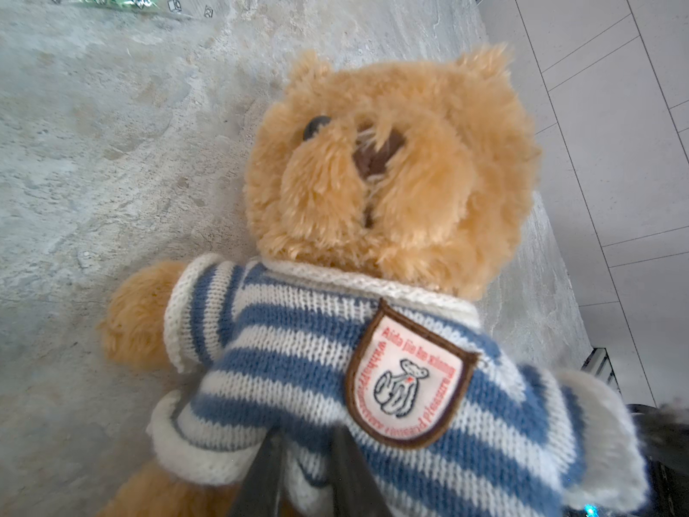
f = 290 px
Please identify which of the point at 63,307 and the point at 163,51 is nearest the camera.
point at 63,307

Please identify which of the point at 488,30 and the blue-and-white striped knit sweater at pixel 288,340 is nearest the camera.
blue-and-white striped knit sweater at pixel 288,340

Please identify which of the point at 409,248 and the point at 172,281 is nearest the camera.
point at 409,248

Work out how far the point at 397,76 is from the camera's viewpoint. (Unit: mm) Digits only.
110

Can you estimate how far the point at 163,51 is from the point at 172,281 (mm)? Digits only.
143

What's the distance between the point at 30,301 and the blue-and-white striped knit sweater at pixel 288,340 (mm)? Digits only.
113

